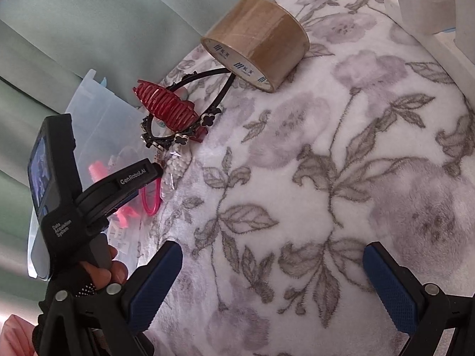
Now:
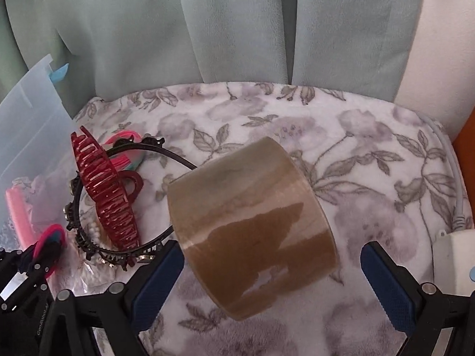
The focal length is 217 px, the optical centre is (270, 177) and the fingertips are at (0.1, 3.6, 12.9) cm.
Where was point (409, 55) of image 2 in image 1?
out of view
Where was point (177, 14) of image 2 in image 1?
[164, 10]
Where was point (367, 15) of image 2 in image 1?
out of view
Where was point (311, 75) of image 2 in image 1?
out of view
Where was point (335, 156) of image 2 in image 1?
[301, 16]
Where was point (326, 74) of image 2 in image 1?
out of view
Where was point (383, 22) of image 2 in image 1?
out of view
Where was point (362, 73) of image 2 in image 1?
out of view
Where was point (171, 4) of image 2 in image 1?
[156, 6]
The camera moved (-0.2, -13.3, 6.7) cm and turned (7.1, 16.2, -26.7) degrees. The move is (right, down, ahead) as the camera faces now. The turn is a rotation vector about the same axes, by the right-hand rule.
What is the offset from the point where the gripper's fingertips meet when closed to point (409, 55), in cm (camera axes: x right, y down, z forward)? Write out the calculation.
Match in image 1: out of view, so can't triangulate
Estimated depth ≈ 17.3 cm
Right of the camera ≈ 15.2 cm
Down from the camera ≈ -13.3 cm
From the fingertips = (right, down, depth) - fingertips = (15.2, -13.3, 17.3) - (0.1, 3.6, 12.9) = (15.1, -16.9, 4.4) cm
Would the fingertips close on that exact spot? no
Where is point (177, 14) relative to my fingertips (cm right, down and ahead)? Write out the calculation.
Match in image 1: (164, 10)
Lens distortion: too large to triangulate
Estimated depth ≈ 17.5 cm
Right of the camera ≈ -10.4 cm
Down from the camera ≈ -18.2 cm
From the fingertips = (right, down, depth) - fingertips = (-10.4, -18.2, 17.5) - (0.1, 3.6, 12.9) = (-10.5, -21.8, 4.6) cm
Would the fingertips close on that exact spot? no
